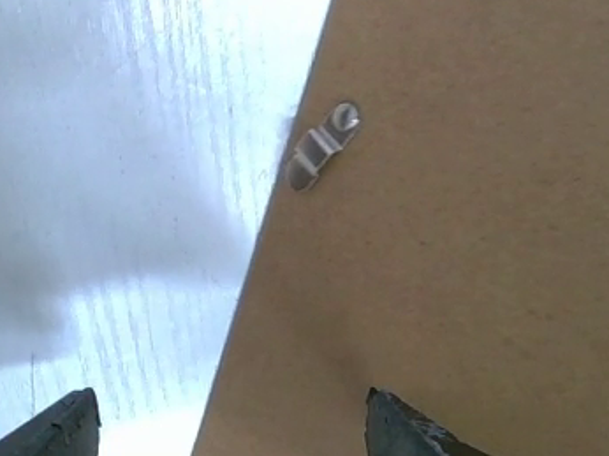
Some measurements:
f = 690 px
Lateral offset direction of the metal clip relative to the TCP: left or right?

right

With 1 centimeter more along my pointing direction, would I still be short of the metal clip?

Yes.

